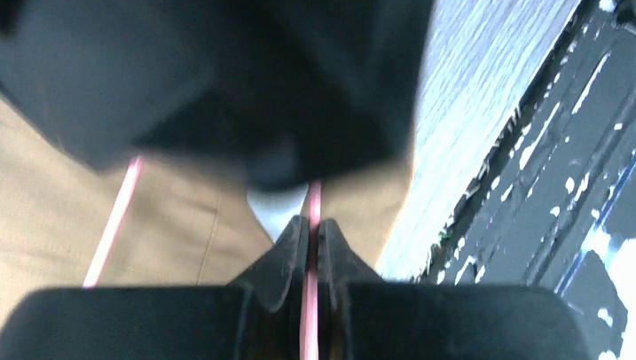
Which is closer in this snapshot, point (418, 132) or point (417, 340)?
point (417, 340)

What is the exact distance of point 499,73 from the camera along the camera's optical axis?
0.203 meters

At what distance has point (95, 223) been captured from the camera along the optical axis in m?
0.180

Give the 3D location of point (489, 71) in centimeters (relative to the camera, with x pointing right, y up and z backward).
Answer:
(9.1, 5.8, -20.3)

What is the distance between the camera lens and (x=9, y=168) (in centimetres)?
17.6

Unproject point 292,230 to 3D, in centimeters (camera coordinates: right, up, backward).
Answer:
(-0.8, -1.6, -12.1)

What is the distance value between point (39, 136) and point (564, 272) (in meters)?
0.272

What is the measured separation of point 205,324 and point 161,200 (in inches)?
6.29

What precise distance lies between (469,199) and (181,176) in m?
0.147

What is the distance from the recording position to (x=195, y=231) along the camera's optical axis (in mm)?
185

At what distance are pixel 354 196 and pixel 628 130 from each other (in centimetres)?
15.5

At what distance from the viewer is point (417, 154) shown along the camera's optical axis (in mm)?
200

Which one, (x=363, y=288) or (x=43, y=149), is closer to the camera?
(x=363, y=288)

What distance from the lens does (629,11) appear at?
203 mm

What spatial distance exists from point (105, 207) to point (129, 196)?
0.012 m

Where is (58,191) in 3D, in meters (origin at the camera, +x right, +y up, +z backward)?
(-0.122, -0.005, -0.179)

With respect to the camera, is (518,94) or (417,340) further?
(518,94)

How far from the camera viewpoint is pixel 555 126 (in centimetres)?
20.4

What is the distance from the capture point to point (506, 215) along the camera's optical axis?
20.2 centimetres

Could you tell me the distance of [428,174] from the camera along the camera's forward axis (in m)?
0.200

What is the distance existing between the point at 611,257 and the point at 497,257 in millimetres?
63
